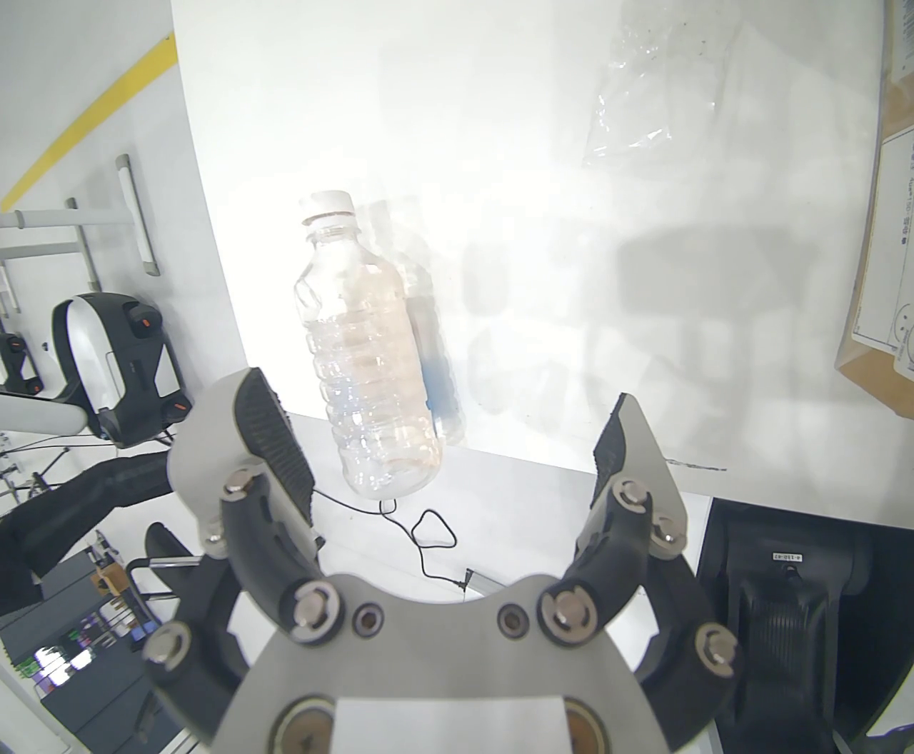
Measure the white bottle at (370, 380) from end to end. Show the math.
True span ≈ 18.1 cm
Endpoints: (325, 191), (398, 497)
Span in the image = √((398 - 325)² + (497 - 191)²) = 315 px
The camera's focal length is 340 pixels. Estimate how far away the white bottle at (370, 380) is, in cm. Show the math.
Depth = focal length × true span / span in the image = 340 × 18.1 / 315 = 19.5 cm
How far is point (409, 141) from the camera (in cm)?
19.2
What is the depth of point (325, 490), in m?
1.391
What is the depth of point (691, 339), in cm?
16.2
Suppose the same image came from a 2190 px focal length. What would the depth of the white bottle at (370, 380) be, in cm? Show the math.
Depth = focal length × true span / span in the image = 2190 × 18.1 / 315 = 125.8 cm
